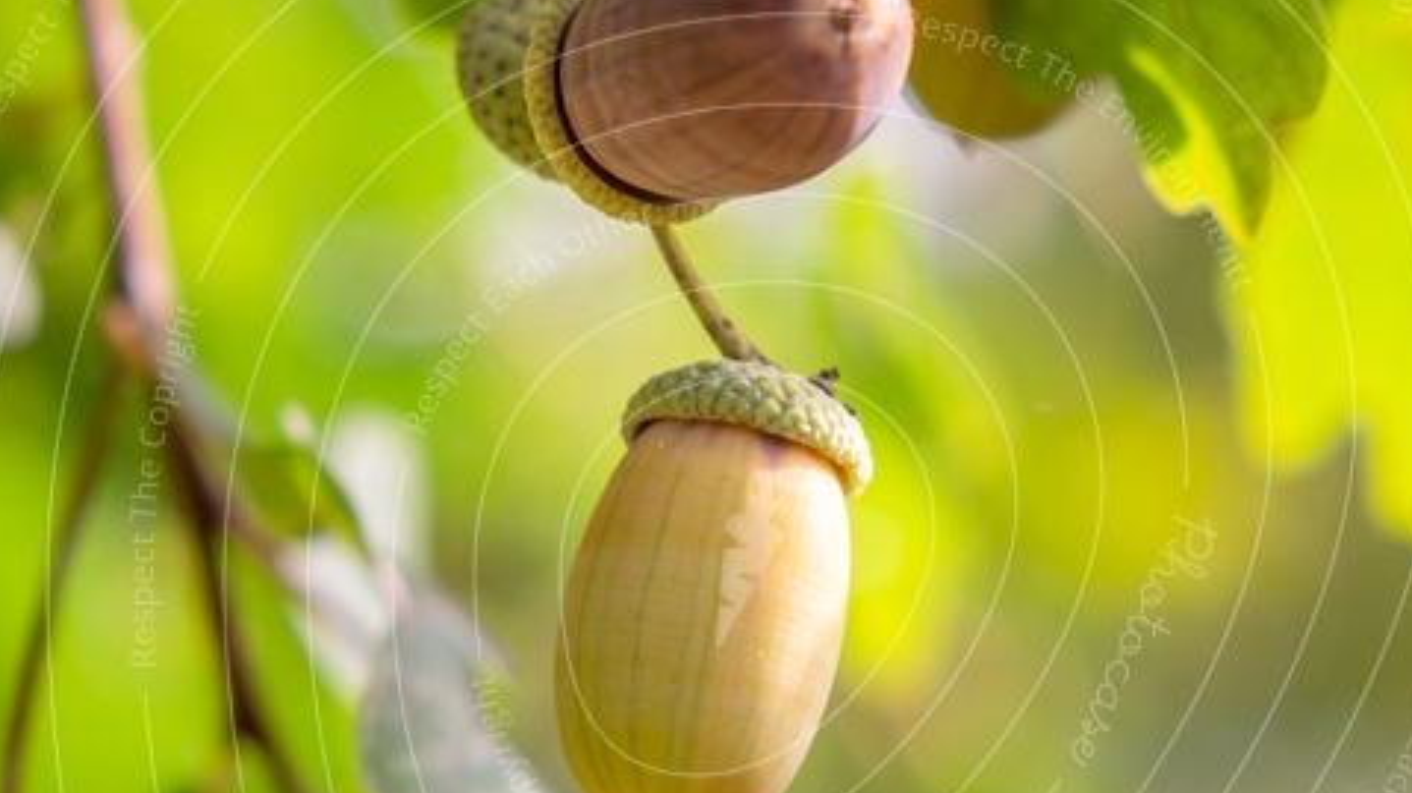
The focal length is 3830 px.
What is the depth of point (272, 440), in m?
0.27
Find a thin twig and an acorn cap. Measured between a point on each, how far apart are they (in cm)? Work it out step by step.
Thin twig: pixel (284, 773), depth ≈ 26.5 cm
Acorn cap: pixel (759, 411), depth ≈ 22.4 cm
Offset in the image plane ≈ 4.0 cm
Depth offset = 26.5 − 22.4 = 4.1 cm
Straight-line distance = √(offset in the image plane² + depth offset²) = √(4.0² + 4.1²) = 5.7 cm
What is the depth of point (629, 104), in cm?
21.6
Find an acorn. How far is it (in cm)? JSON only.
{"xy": [711, 596], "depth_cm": 21.7}
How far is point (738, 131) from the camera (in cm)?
21.2
